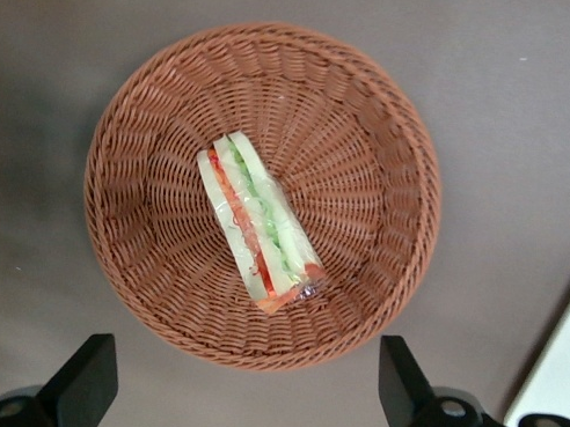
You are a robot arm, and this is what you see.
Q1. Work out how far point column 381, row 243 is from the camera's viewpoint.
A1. The camera is 40.9 cm from point column 381, row 243.

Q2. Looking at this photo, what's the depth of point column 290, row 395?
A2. Approximately 47.1 cm.

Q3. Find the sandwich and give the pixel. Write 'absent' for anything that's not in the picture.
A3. column 257, row 223

